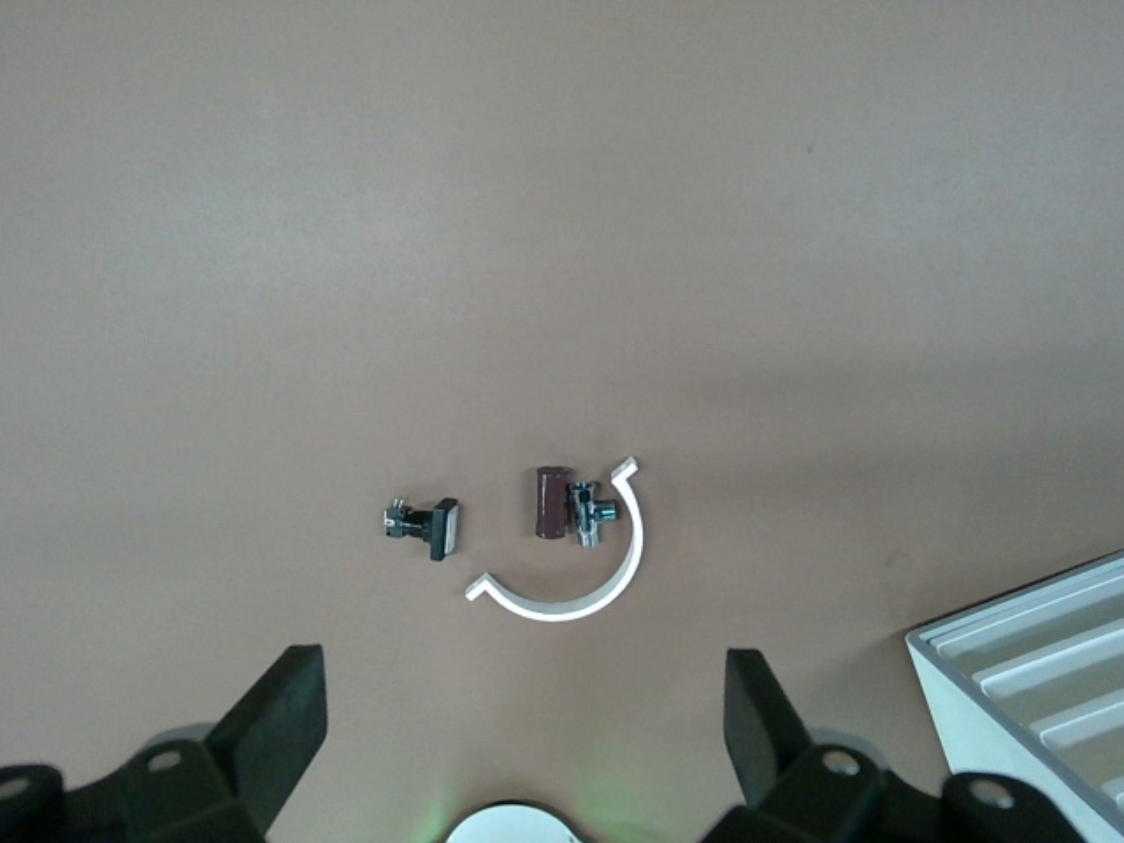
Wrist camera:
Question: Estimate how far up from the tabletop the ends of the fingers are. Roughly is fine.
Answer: approx. 46 cm

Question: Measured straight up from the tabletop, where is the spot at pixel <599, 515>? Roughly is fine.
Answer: approx. 2 cm

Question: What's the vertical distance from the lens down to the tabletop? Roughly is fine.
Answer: approx. 61 cm

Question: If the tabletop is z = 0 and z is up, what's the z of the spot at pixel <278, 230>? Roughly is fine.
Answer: approx. 0 cm

